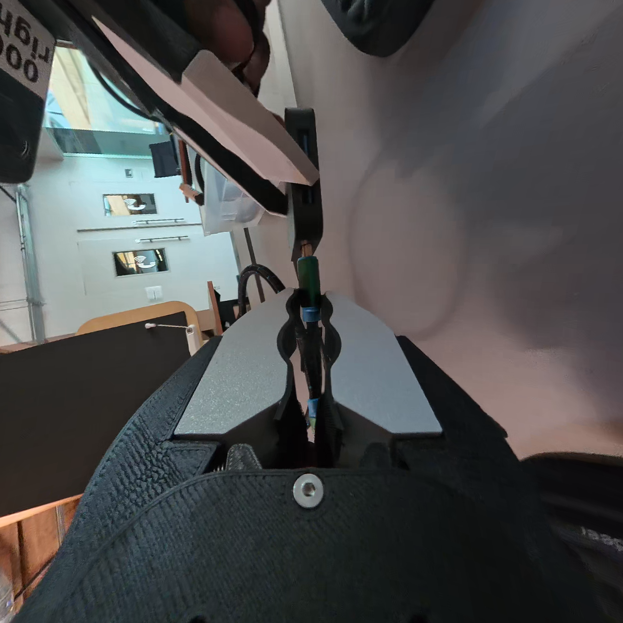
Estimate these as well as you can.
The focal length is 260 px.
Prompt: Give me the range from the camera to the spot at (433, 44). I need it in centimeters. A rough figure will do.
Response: Somewhere near 14 centimeters.

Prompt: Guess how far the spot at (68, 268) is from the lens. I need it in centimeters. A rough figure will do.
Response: Looks like 411 centimeters.

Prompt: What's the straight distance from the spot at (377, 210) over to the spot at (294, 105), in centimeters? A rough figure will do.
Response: ~18 centimeters

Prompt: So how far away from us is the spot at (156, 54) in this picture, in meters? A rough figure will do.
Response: Depth: 0.09 meters.

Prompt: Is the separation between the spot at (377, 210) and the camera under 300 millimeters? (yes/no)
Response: yes

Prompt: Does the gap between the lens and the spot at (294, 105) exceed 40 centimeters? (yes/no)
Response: no

